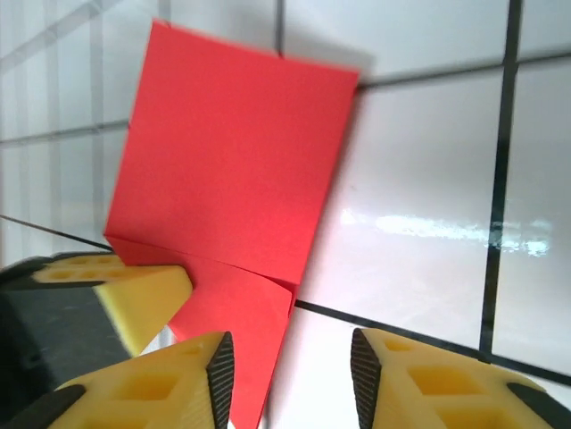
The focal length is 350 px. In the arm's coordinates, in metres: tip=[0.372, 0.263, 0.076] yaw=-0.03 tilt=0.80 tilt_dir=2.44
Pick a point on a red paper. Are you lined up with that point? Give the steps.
Red paper: pixel (235, 138)
Spot straight below the gripper: (392, 300)
Error right in the picture: about -0.057 m
Error up in the picture: about 0.069 m
Picture right, in the arm's axes = (cos(yaw), sin(yaw)) = (cos(-0.03), sin(-0.03)) = (1.000, -0.030)
Picture up, in the arm's axes = (-sin(yaw), cos(yaw)) = (0.030, 1.000)
Move = error right * picture right + error up * picture up = -0.057 * (1.000, -0.030) + 0.069 * (0.030, 1.000) = (-0.055, 0.071) m
Goal = tip + move = (0.372, 0.263) + (-0.055, 0.071) = (0.317, 0.334) m
Distance to move = sqrt((-0.055)^2 + 0.071^2) = 0.090 m
Lined up (within 0.02 m)? 0.090 >= 0.02, so no
